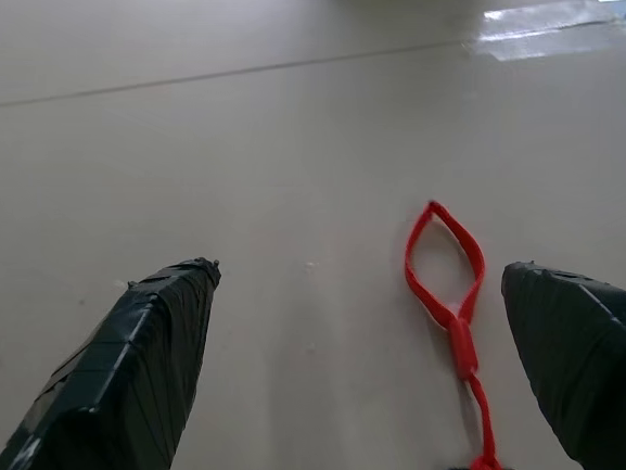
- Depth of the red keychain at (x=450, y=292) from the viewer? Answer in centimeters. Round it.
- 16 cm
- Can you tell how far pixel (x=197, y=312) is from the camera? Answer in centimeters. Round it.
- 9 cm
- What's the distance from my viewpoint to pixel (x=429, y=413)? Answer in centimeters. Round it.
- 14 cm
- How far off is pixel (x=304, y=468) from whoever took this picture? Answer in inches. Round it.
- 5 in
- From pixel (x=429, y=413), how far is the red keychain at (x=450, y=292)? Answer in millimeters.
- 46 mm
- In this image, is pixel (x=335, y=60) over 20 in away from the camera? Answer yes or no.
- no
